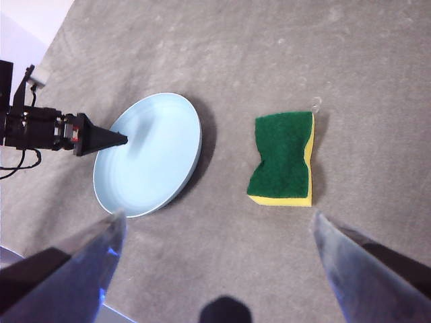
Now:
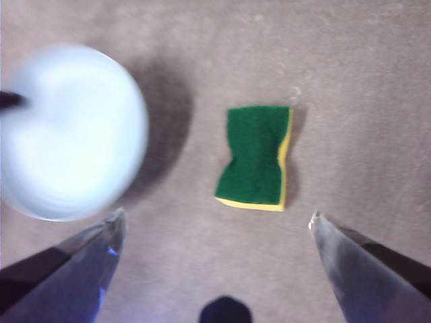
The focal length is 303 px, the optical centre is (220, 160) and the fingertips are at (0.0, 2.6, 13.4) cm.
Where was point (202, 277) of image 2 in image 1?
[239, 272]
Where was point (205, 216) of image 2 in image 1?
[239, 216]
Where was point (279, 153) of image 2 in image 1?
[305, 153]
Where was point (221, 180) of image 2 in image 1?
[252, 179]
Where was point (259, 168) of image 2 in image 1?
[286, 166]
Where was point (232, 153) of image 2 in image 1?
[261, 155]
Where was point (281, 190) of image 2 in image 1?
[308, 185]
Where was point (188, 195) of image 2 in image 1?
[222, 198]
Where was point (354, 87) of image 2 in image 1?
[372, 92]
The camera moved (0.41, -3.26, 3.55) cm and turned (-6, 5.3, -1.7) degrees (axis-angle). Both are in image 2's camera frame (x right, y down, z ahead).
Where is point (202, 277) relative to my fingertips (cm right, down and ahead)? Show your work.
Same point in image 1: (239, 272)
Lens distortion: small
Corrected for the turn = (239, 272) rotated by (6, -5.3, 1.7) degrees = (208, 237)
Parallax in y = 237 - 277 = -40 px
Pixels from centre = 237 - 160 = 77 px
Depth = (focal length × move down - pixels from centre × move ahead) / parallax = (303 × (-3.26) - 77 × 3.55) / (-40) = (-987.78 - 273.35) / (-40) = -1261.13 / (-40) = 31.5 cm
Right of the camera = (x - centre x) × depth / focal length = (202 - 220) × 31.5 / 303 = -1.9 cm
Down from the camera = (y - centre y) × depth / focal length = (277 - 160) × 31.5 / 303 = 12.2 cm
From the fingertips = (right, down, depth) - fingertips = (-1.9, 12.2, 31.5) - (0.0, 2.6, 13.4) = (-1.9, 9.6, 18.1) cm
If I closed now, would that point be between the fingertips? no
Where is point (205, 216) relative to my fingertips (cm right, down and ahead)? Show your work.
Same point in image 1: (239, 216)
Lens distortion: small
Corrected for the turn = (239, 216) rotated by (6, -5.3, 1.7) degrees = (210, 184)
Parallax in y = 184 - 216 = -32 px
Pixels from centre = 184 - 160 = 24 px
Depth = (focal length × move down - pixels from centre × move ahead) / parallax = (303 × (-3.26) - 24 × 3.55) / (-32) = (-987.78 - 85.2) / (-32) = -1072.98 / (-32) = 33.5 cm
Right of the camera = (x - centre x) × depth / focal length = (205 - 220) × 33.5 / 303 = -1.7 cm
Down from the camera = (y - centre y) × depth / focal length = (216 - 160) × 33.5 / 303 = 6.2 cm
From the fingertips = (right, down, depth) - fingertips = (-1.7, 6.2, 33.5) - (0.0, 2.6, 13.4) = (-1.7, 3.6, 20.1) cm
If I closed now, would that point be between the fingertips? no
